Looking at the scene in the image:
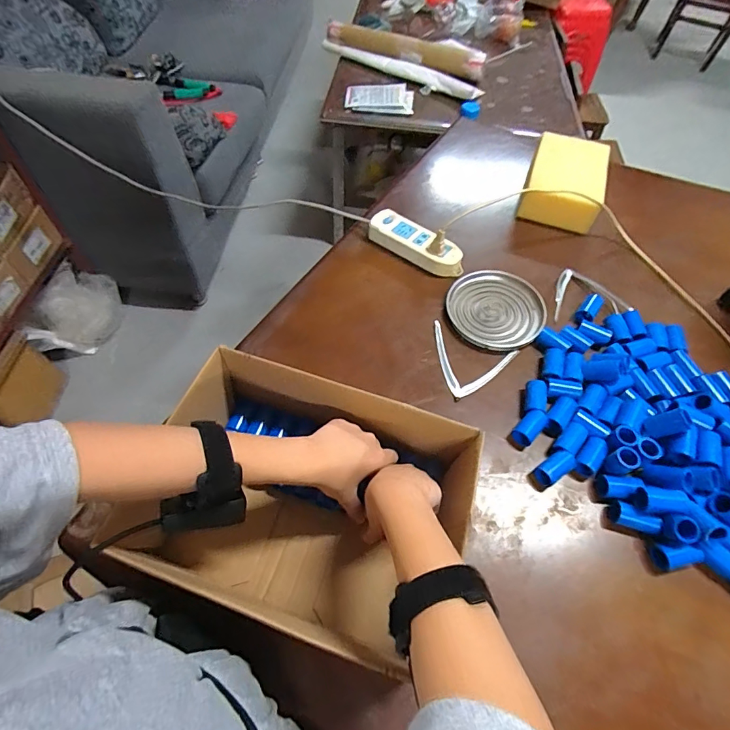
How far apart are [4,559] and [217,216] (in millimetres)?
1403

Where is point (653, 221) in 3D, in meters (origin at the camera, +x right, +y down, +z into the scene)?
(0.523, -0.261, 0.782)

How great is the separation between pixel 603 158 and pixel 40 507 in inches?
37.90

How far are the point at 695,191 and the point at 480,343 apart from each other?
0.612 meters

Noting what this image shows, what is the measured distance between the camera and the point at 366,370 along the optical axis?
1.973ft

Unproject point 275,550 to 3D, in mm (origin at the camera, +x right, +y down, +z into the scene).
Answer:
(-97, 199, 461)

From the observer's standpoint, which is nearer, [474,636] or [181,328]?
[474,636]

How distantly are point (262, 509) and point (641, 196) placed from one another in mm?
872

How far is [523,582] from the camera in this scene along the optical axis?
468 mm

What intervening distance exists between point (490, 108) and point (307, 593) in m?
1.453

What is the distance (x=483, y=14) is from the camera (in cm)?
159.7

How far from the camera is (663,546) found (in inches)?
18.59

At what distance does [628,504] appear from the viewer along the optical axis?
19.48 inches

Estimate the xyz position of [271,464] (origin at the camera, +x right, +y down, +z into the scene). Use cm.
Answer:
(-8.0, 8.5, 36.7)

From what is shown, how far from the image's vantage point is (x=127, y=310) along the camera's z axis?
4.770 feet

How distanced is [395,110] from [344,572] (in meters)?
1.325

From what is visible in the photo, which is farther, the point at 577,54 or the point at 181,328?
the point at 577,54

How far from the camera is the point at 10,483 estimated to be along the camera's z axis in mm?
247

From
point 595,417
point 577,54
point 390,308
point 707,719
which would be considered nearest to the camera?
point 707,719

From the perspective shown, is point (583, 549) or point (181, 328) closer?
point (583, 549)

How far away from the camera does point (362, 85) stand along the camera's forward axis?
4.530 ft

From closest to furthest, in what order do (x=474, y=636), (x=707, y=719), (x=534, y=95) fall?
(x=474, y=636), (x=707, y=719), (x=534, y=95)

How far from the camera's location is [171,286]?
1.430m
